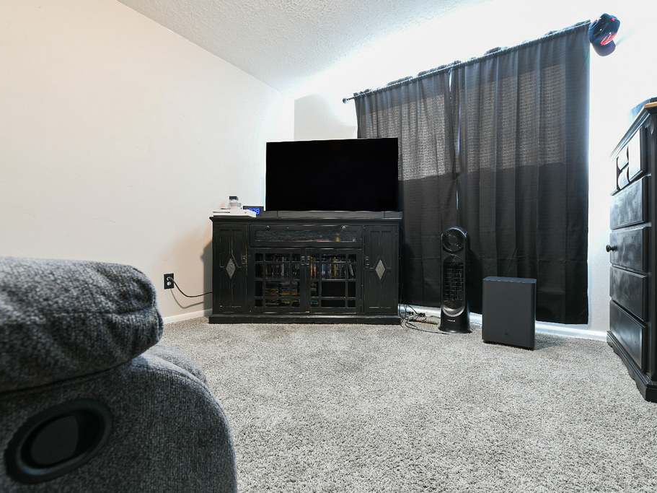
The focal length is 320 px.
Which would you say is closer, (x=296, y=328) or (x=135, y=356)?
(x=135, y=356)

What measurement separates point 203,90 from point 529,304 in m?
2.88

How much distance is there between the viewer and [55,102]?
195 cm

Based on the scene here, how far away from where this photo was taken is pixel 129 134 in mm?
2257

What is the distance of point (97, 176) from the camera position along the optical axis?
212 cm

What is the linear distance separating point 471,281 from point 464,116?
4.21 feet

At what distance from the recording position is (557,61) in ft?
6.72

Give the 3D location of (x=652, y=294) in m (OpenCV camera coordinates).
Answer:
(1.24, 0.18, 1.16)

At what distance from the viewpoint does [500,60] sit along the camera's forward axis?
2.27 m

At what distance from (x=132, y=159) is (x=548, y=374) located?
9.18ft

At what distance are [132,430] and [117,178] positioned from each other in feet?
7.66

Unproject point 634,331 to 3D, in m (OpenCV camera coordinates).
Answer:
(1.33, 0.37, 1.32)

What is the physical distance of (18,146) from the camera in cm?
183

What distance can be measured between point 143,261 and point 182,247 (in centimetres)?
31

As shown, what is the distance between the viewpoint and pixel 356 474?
0.81m

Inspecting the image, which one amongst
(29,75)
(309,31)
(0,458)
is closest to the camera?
(0,458)

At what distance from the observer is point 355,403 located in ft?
3.85

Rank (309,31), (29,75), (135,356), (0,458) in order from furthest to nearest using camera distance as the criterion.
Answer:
(309,31) > (29,75) > (135,356) > (0,458)

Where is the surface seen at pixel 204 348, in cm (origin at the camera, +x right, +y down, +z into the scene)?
(-70, 58, 183)

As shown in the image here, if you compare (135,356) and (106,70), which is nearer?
(135,356)

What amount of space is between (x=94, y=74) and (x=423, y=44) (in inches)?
96.0

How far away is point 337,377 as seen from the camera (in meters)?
1.40

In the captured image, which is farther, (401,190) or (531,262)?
(401,190)
